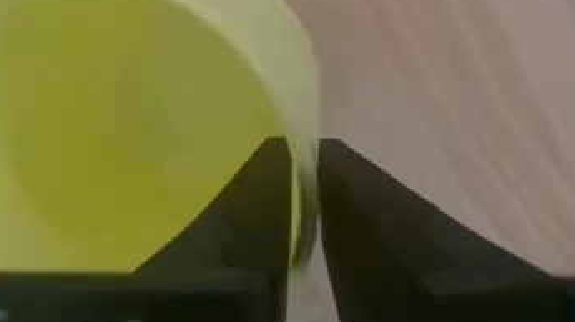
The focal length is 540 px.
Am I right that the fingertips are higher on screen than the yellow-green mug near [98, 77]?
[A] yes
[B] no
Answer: B
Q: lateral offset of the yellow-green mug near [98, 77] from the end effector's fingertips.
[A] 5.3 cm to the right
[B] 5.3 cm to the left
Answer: B
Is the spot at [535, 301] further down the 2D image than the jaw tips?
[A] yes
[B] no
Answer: A
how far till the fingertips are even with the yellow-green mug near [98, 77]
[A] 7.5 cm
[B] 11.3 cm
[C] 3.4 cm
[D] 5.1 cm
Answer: D
